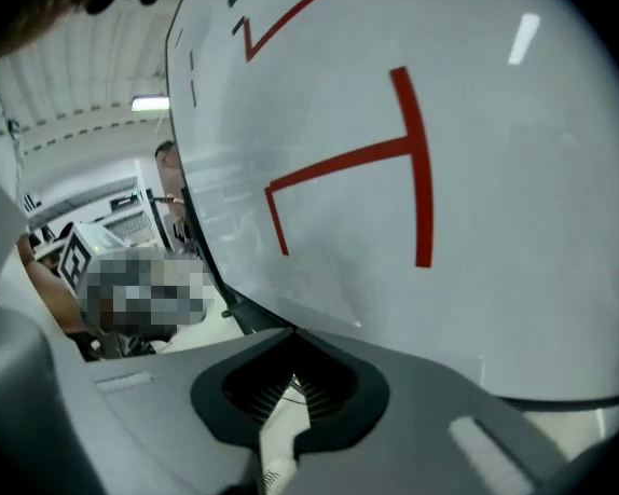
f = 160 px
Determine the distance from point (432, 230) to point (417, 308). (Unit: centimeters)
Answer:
6.5
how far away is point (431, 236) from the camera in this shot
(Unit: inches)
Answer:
3.5
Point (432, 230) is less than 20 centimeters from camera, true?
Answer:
yes
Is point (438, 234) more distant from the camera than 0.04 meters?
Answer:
yes
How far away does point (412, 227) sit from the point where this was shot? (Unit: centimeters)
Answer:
9.6
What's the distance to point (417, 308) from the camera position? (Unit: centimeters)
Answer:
11.3
